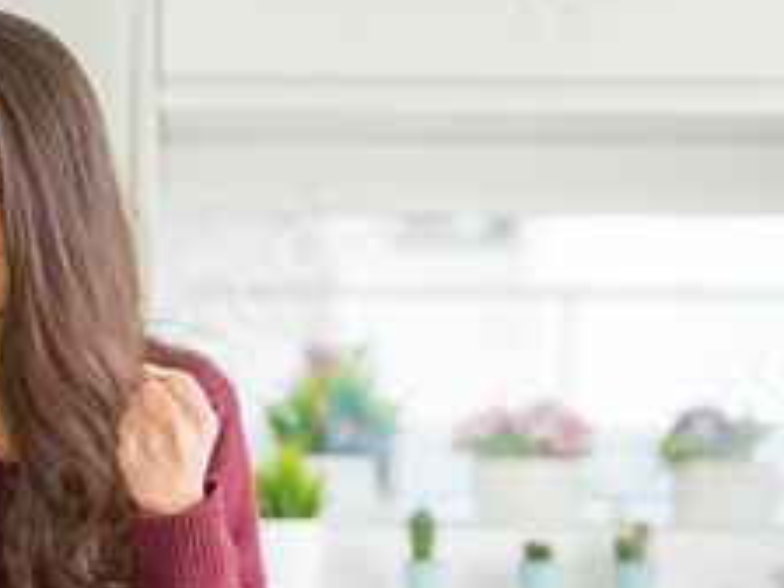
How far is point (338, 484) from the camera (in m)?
2.453
